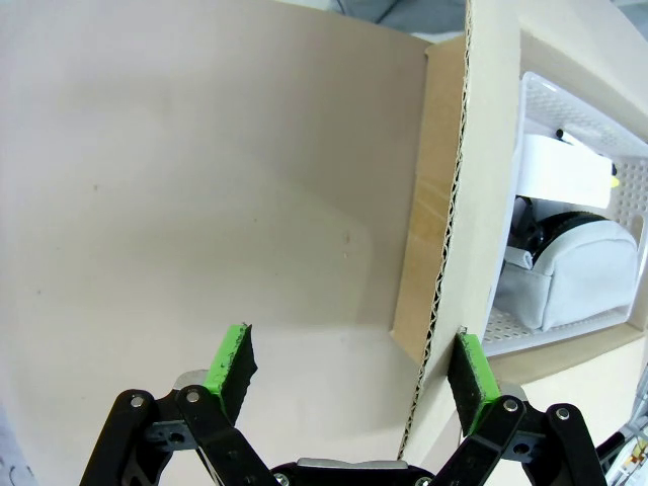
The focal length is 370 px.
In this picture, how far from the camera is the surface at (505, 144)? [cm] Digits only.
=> 15
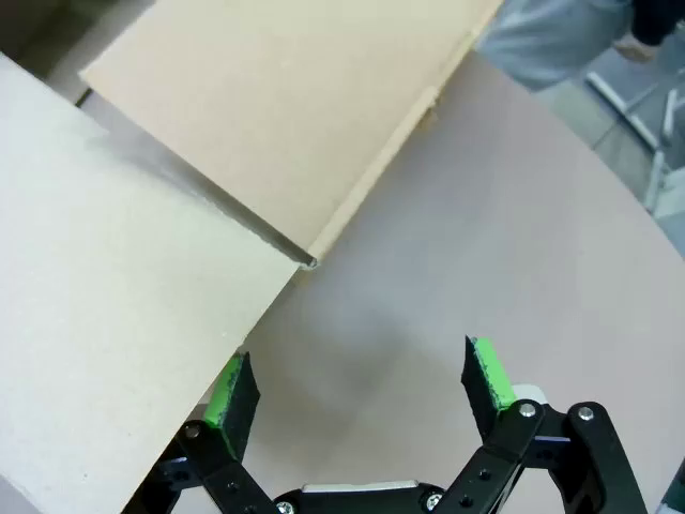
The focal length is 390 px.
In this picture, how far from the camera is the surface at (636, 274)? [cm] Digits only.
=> 30
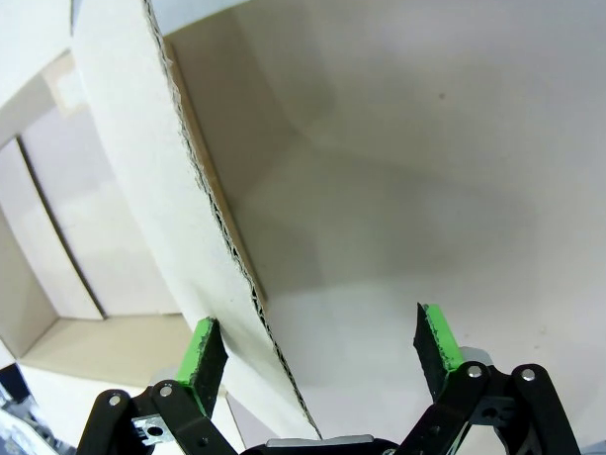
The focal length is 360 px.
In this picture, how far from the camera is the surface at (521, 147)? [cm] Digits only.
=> 22
